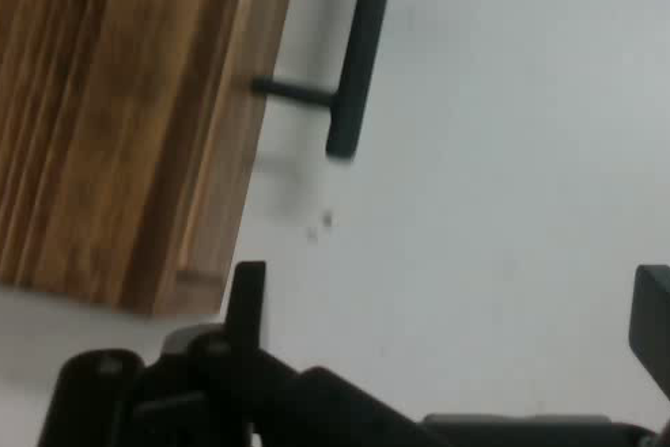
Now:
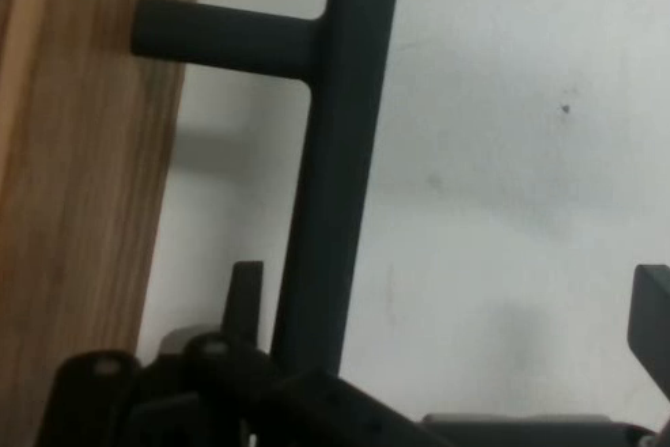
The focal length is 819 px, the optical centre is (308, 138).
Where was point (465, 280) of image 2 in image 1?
[453, 15]
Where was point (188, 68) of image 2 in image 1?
out of view
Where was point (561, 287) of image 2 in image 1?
[503, 20]
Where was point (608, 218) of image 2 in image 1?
out of view
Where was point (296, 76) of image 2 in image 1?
out of view
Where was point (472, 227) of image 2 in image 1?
out of view
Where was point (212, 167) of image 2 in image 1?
out of view
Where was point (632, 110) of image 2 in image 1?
out of view
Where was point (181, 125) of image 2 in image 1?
out of view
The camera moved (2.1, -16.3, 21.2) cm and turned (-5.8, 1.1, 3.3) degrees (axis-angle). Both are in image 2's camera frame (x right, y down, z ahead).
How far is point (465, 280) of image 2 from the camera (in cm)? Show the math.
Match in image 1: (453, 15)
Lens distortion: small
Corrected for the turn = (453, 15) rotated by (5.8, -1.1, -3.3) degrees = (430, -79)
Disparity in y = -79 - 280 = -359 px
Pixels from centre = -79 - 138 = -217 px
Depth = (focal length * move down - pixels from centre * move ahead) / disparity = (819 * (-16.3) - (-217) * 21.2) / (-359) = (-13349.7 - (-4600.4)) / (-359) = -8749.3 / (-359) = 24.4 cm
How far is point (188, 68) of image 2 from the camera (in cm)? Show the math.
Match in image 1: out of view, so can't triangulate
Depth: about 25.5 cm
